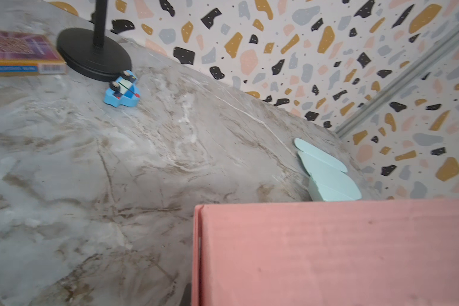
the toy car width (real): 4.7 cm.
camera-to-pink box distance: 5.7 cm.
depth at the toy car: 30.2 cm.
